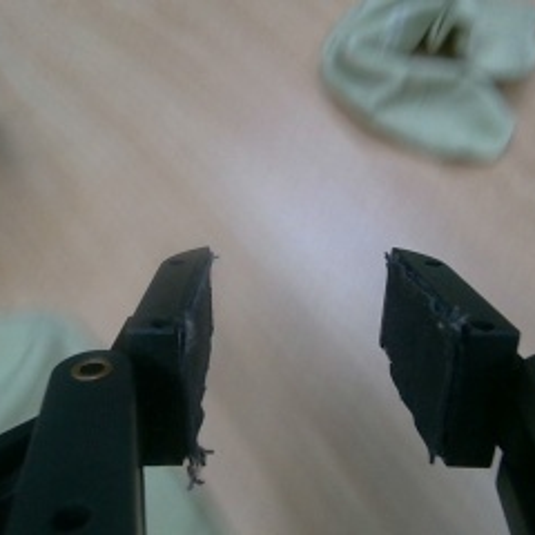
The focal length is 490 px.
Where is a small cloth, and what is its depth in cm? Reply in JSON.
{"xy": [420, 54], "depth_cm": 20.1}
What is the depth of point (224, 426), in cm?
16.4
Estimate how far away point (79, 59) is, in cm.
24.5
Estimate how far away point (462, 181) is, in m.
0.198
